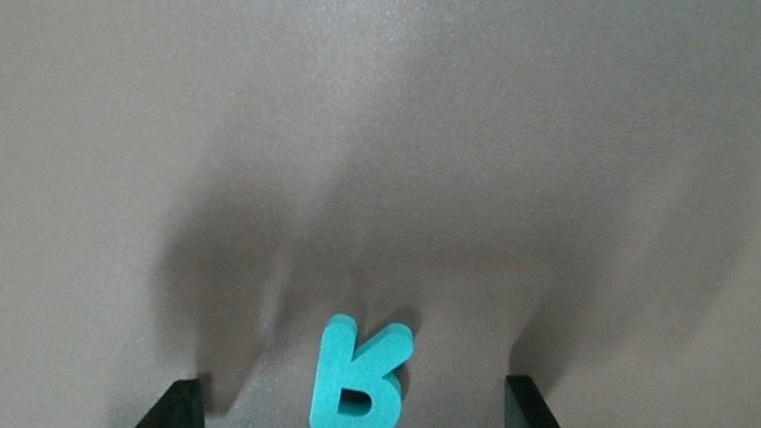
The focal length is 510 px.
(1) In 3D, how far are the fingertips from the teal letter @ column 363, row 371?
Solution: ~0.023 m.
